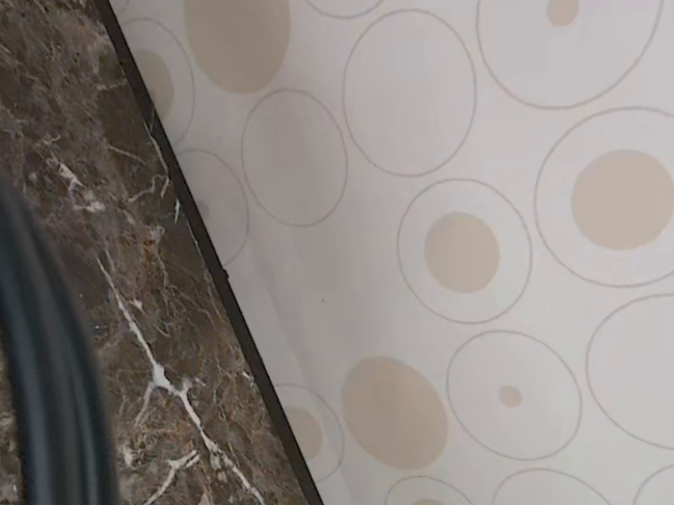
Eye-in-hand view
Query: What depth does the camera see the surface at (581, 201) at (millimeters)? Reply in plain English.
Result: The range from the camera to the surface at (581, 201) is 445 millimeters.
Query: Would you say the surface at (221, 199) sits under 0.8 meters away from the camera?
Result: Yes.
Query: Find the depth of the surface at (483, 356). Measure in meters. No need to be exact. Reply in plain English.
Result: The surface at (483, 356) has a depth from the camera of 0.51 meters.
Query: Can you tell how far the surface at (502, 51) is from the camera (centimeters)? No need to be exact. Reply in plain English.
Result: From where the picture was taken, the surface at (502, 51) is about 45 centimeters away.
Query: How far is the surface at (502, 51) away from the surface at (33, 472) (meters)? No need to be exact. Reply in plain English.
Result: Straight-line distance, the surface at (502, 51) to the surface at (33, 472): 0.43 meters.
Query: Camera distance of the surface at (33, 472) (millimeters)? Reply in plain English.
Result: The camera sees the surface at (33, 472) at a depth of 63 millimeters.
